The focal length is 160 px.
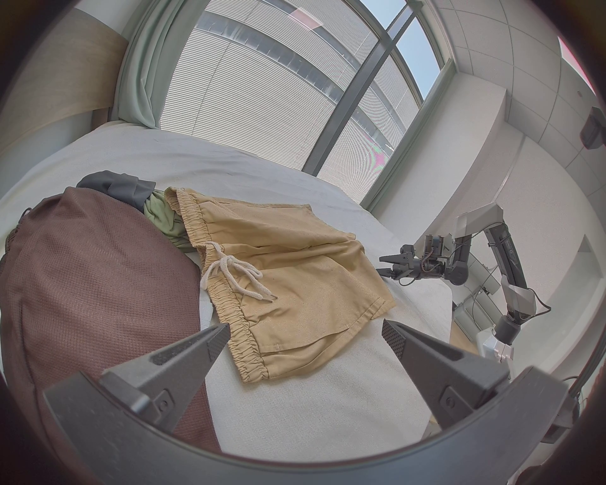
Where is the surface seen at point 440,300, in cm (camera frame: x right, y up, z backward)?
(65.3, -27.4, -60.6)

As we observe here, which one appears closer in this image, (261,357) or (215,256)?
(261,357)

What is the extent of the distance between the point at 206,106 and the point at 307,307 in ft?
4.15

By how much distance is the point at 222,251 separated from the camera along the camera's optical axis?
8.23 inches

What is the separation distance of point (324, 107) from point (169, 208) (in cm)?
152.2

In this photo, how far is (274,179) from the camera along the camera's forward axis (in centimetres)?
74.9

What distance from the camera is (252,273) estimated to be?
8.63 inches

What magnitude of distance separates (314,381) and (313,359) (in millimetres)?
29

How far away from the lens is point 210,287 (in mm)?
185

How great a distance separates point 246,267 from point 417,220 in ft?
6.86

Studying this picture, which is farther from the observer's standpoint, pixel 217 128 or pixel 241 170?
pixel 217 128

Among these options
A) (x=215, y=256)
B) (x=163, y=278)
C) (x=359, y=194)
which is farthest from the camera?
(x=359, y=194)

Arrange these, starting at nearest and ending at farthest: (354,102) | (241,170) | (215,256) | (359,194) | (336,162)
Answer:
(215,256) → (241,170) → (354,102) → (336,162) → (359,194)

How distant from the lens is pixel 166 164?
1.169 ft

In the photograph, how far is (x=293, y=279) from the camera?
281 mm

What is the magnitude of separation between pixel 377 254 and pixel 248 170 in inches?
25.51

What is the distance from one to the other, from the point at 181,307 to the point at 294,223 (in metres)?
0.32

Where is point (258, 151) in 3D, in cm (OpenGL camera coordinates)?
(-36.1, 73.3, -118.6)

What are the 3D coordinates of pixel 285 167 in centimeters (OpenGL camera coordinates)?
(-13.2, 56.0, -114.5)

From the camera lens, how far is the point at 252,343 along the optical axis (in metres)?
0.16

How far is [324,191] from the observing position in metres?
1.09

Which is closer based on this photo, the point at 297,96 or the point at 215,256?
the point at 215,256

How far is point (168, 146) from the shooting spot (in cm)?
46.1
